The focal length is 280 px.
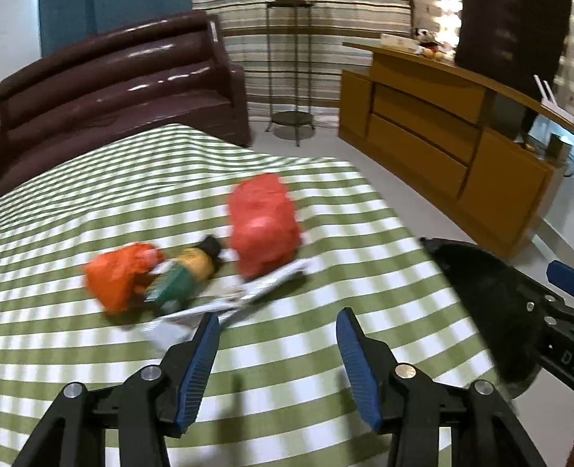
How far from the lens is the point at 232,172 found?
36.5 cm

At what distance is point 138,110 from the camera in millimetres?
1480

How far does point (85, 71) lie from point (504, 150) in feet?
7.94

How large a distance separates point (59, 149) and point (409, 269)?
70.06 inches

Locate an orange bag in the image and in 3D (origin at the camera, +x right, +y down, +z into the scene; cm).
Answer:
(118, 275), at (-10.7, 2.6, 15.4)

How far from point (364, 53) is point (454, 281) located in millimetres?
1803

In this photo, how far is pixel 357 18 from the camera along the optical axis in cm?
146.5

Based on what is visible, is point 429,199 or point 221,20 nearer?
point 429,199

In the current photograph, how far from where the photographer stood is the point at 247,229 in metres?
0.18

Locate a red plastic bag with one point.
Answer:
(264,225)

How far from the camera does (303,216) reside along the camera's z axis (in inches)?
9.61

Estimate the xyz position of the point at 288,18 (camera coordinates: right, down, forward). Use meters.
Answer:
(0.025, -1.459, 1.487)

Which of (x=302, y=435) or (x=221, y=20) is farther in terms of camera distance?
(x=221, y=20)

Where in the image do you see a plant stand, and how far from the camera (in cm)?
(296,56), 153.3 cm

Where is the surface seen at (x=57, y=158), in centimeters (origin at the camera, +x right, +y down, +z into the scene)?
(-126.9, -44.2, 112.4)

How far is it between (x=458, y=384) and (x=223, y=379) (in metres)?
0.14

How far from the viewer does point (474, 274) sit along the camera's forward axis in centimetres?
33.9

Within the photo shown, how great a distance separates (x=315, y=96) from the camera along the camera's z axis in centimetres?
182.4

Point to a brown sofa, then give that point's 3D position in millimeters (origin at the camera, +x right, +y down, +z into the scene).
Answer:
(114, 92), at (-1162, -983, 1465)

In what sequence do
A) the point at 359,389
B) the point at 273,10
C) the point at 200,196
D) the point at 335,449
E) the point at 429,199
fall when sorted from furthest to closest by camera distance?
the point at 273,10, the point at 429,199, the point at 200,196, the point at 335,449, the point at 359,389

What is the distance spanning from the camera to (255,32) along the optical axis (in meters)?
1.66

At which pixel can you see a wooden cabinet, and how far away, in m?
(447, 143), 1.050 m

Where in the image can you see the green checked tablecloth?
(45, 353)
